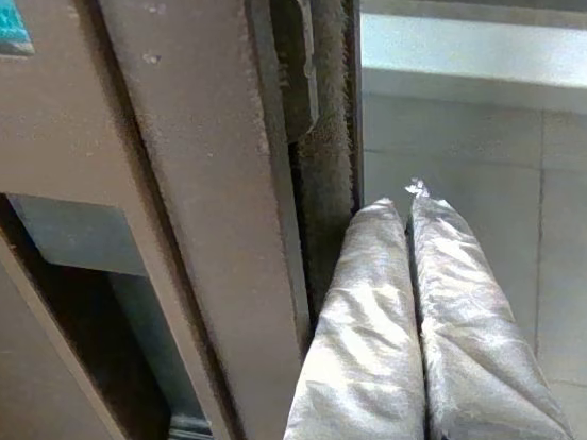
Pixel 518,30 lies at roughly 160 centimeters from the camera.
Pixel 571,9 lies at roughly 152 centimeters from the camera.
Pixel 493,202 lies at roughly 151 centimeters from the camera.
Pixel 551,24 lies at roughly 156 centimeters from the camera.
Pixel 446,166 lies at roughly 158 centimeters from the camera.
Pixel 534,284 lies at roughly 135 centimeters from the camera.
